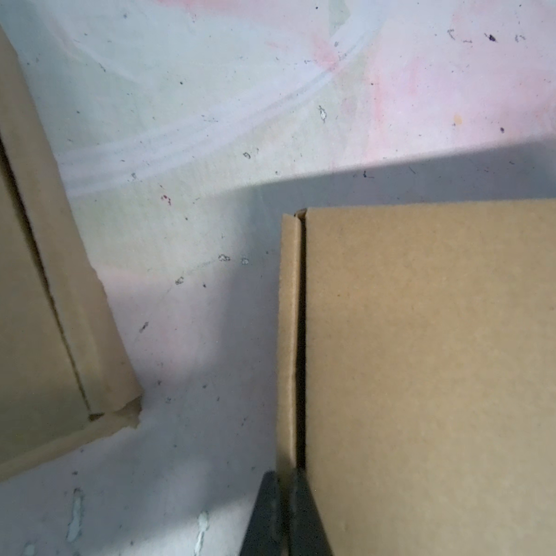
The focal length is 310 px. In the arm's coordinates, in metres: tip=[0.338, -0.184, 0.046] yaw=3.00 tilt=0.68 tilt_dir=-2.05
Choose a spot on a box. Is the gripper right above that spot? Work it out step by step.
Box: at (508, 346)
Where the gripper would land: (254, 449)
Offset right in the picture ~ 0.069 m
Offset up in the picture ~ 0.038 m
Picture right, in the arm's axes = (cos(yaw), sin(yaw)) = (cos(3.00), sin(3.00)) = (-0.990, 0.141)
Picture up, in the arm's axes = (-sin(yaw), cos(yaw)) = (-0.141, -0.990)
Move = offset right * picture right + offset up * picture up = 0.069 * (-0.990, 0.141) + 0.038 * (-0.141, -0.990) = (-0.074, -0.028) m
Target = tip + move = (0.338, -0.184) + (-0.074, -0.028) = (0.264, -0.212) m
Length of the move = sqrt((-0.074)**2 + (-0.028)**2) = 0.079 m
Lined up (within 0.02 m)? 0.079 >= 0.02, so no
